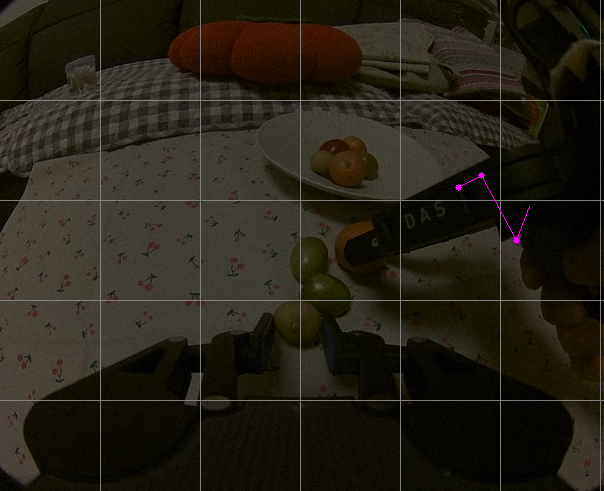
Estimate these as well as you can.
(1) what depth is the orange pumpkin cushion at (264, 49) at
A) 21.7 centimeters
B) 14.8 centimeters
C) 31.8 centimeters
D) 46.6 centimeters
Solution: C
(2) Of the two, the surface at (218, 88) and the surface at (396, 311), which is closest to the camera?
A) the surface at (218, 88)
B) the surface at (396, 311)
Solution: B
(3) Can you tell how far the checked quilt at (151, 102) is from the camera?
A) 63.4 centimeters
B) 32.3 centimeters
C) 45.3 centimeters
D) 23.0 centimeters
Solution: B
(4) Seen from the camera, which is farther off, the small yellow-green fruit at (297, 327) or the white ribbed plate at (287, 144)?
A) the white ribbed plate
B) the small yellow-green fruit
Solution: A
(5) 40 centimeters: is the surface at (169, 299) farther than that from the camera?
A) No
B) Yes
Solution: A
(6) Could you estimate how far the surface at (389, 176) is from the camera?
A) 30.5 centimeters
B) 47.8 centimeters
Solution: A
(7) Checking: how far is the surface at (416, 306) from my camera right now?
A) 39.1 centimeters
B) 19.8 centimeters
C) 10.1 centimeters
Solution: B
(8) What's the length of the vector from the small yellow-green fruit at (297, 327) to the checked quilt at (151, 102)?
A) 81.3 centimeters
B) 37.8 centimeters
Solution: B
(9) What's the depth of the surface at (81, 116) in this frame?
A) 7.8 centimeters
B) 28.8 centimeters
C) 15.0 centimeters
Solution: B
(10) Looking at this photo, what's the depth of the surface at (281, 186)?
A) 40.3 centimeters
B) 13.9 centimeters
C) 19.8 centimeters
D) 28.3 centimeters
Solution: D
